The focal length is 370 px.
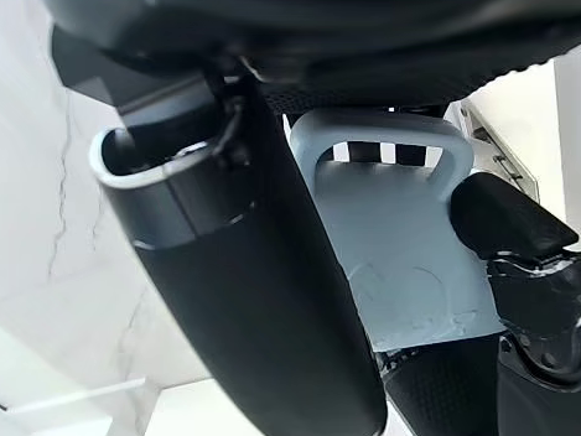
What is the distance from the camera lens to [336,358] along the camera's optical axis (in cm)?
8.0

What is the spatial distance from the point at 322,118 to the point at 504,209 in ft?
0.191

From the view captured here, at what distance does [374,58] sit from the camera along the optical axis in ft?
0.183

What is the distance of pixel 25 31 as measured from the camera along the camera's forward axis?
0.745m

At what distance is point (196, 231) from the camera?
0.064 meters

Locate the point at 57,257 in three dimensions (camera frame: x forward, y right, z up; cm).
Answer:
(101.1, -60.1, -10.0)

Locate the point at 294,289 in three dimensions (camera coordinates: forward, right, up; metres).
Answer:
(0.071, 0.001, -0.013)

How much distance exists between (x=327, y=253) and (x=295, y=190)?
1.6cm

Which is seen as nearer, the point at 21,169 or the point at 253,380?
the point at 253,380

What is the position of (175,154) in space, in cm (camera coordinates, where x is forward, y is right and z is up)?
(6.4, -1.9, 1.1)

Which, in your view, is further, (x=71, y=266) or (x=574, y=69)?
(x=71, y=266)

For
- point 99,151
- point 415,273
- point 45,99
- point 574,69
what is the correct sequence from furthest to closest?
point 45,99 → point 574,69 → point 415,273 → point 99,151

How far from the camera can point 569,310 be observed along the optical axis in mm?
91

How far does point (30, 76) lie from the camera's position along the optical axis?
789mm

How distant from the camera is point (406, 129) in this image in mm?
105

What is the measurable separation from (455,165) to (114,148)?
0.308 feet

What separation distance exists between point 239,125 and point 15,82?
0.962 meters

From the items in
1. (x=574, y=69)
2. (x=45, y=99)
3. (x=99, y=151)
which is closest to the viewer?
(x=99, y=151)

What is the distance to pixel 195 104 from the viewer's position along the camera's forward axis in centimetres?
6.1

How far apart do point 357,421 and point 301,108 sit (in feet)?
0.252

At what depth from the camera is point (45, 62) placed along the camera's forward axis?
0.773m

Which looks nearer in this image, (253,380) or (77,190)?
(253,380)

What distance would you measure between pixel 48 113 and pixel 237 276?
941mm
